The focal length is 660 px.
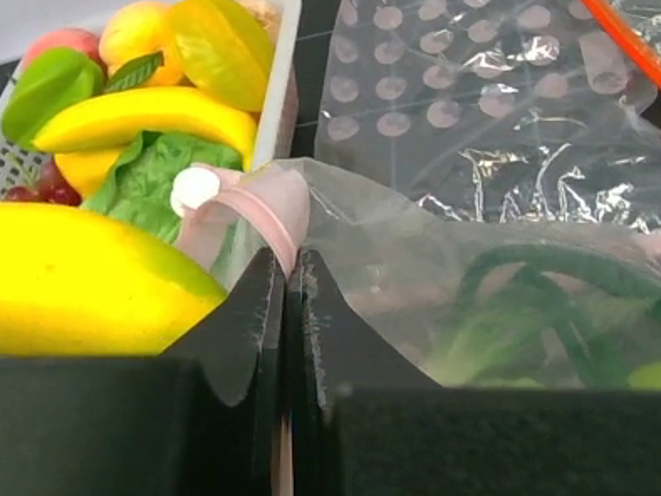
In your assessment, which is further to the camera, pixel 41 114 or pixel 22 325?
pixel 41 114

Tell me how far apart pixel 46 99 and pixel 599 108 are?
395 mm

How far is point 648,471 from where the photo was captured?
0.033 metres

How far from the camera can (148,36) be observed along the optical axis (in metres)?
0.464

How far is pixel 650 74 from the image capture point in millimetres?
441

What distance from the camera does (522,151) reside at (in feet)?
1.512

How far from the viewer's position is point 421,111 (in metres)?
0.511

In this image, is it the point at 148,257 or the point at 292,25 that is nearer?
the point at 148,257

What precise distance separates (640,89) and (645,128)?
1.32 inches

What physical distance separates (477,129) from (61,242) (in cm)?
39.2

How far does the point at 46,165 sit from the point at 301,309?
1.533 feet

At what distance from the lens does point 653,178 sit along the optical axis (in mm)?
419

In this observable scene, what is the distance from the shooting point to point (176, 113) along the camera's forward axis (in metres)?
0.449

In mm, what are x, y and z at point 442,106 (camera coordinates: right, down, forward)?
(86, -110, 506)

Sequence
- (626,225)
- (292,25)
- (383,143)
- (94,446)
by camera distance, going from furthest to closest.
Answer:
(383,143) > (292,25) > (626,225) > (94,446)

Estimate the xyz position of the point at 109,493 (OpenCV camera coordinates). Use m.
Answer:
(-0.010, 0.011, 0.031)

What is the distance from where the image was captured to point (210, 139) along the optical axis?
0.453 meters
